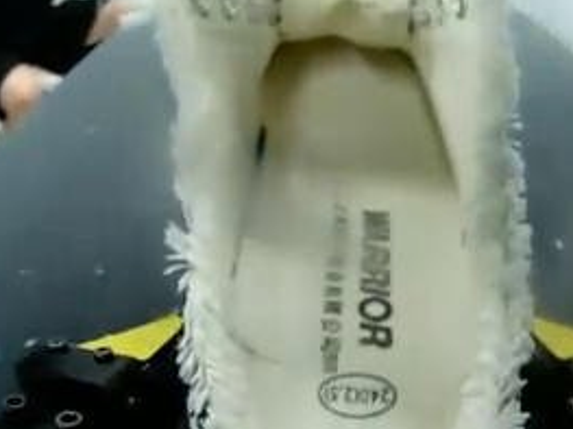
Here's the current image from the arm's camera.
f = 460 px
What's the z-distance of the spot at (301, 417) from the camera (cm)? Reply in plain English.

Measured from the camera, the spot at (301, 417) is 9.4 cm away.

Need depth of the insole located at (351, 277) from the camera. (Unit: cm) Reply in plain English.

The insole located at (351, 277) sits 12.4 cm from the camera.

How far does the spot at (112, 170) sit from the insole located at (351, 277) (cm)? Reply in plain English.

Measured point to point, the insole located at (351, 277) and the spot at (112, 170) are 13.4 cm apart.

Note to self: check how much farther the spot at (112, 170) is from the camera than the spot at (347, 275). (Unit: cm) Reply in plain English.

Relative to the camera, the spot at (112, 170) is deeper than the spot at (347, 275) by 8.1 cm.

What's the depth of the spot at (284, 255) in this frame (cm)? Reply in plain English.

The spot at (284, 255) lies at roughly 13.0 cm from the camera.

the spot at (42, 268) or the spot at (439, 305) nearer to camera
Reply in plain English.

For the spot at (42, 268) versus the spot at (439, 305), closer to the camera is the spot at (439, 305).

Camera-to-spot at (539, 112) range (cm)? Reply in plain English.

The camera sees the spot at (539, 112) at a depth of 23.6 cm.

